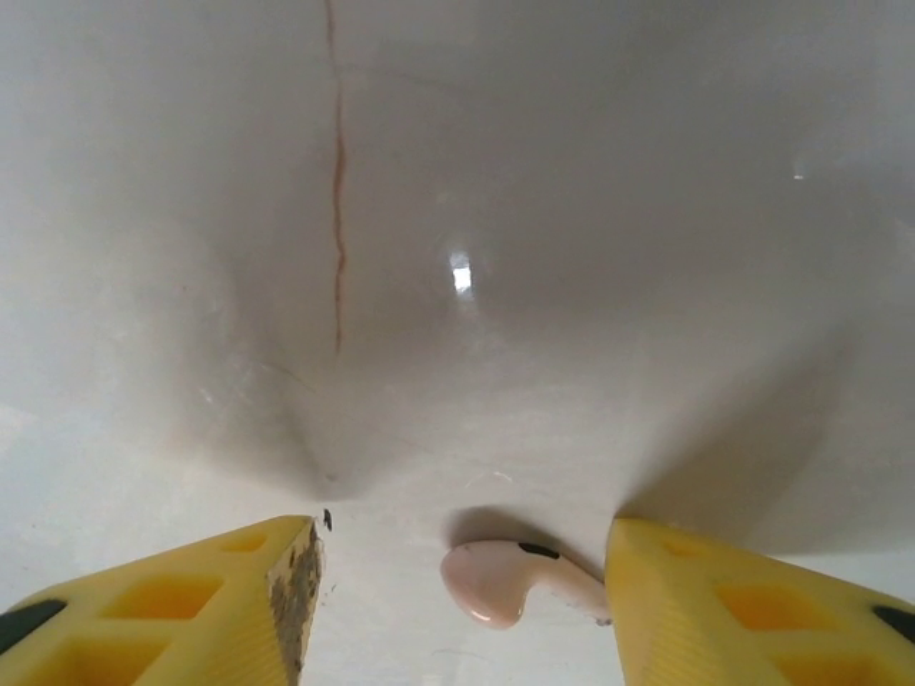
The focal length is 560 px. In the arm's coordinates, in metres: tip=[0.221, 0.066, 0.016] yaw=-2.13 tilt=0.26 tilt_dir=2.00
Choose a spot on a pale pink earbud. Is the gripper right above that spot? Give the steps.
Pale pink earbud: pixel (491, 575)
Where the gripper would land: (462, 544)
Gap right in the picture ≈ 0.006 m
Gap up in the picture ≈ -0.001 m
Picture right, in the arm's axes = (cos(yaw), sin(yaw)) = (cos(-2.13), sin(-2.13)) = (-0.531, -0.848)
Picture up, in the arm's axes = (-sin(yaw), cos(yaw)) = (0.848, -0.531)
Move = gap right * picture right + gap up * picture up = 0.006 * (-0.531, -0.848) + (-0.001) * (0.848, -0.531) = (-0.004, -0.005) m
New position = tip + move = (0.221, 0.066) + (-0.004, -0.005) = (0.217, 0.061) m
Distance to move = sqrt((-0.004)^2 + (-0.005)^2) = 0.006 m
Lined up (within 0.02 m)? 0.006 < 0.02, so yes
